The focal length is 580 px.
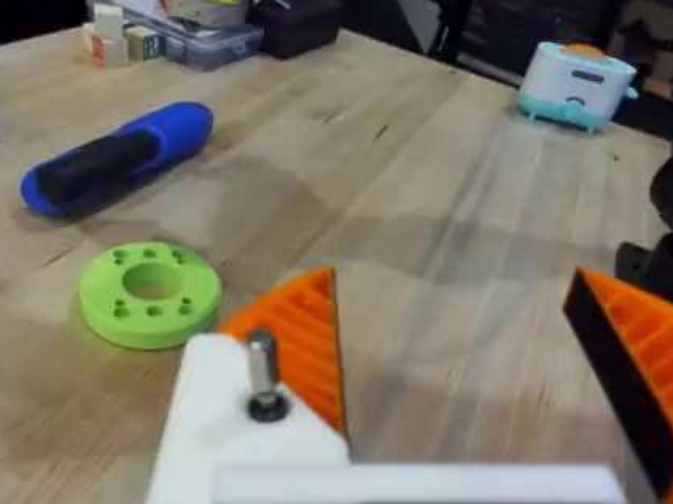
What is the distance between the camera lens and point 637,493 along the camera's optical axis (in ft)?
1.115

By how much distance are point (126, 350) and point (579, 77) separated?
0.692 meters

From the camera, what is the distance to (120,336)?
13.47 inches

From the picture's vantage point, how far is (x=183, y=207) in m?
0.477

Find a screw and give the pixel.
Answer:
(263, 379)

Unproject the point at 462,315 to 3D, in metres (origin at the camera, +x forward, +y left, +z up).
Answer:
(0.445, -0.096, -0.049)

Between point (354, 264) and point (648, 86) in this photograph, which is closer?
point (354, 264)

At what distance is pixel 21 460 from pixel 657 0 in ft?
6.705

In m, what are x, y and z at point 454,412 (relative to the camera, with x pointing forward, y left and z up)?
(0.365, -0.074, -0.101)

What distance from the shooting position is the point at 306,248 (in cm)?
46.8

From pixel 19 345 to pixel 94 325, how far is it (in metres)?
0.042

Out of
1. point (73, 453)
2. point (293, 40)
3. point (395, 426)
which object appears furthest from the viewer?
point (293, 40)

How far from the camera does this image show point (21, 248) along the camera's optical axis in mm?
395

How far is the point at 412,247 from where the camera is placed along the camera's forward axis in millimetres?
505

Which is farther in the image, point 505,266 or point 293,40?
point 293,40

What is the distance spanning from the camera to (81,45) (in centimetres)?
69.6

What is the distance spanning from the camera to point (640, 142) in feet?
2.767

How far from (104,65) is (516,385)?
1.842ft
